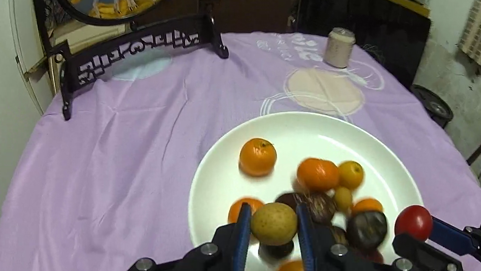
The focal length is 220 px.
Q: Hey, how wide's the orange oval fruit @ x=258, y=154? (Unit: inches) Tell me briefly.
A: It measures about 1.5 in.
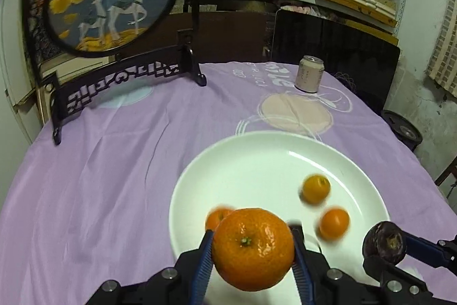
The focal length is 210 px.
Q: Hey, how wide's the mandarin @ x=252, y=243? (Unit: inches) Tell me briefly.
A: It measures about 1.6 in.
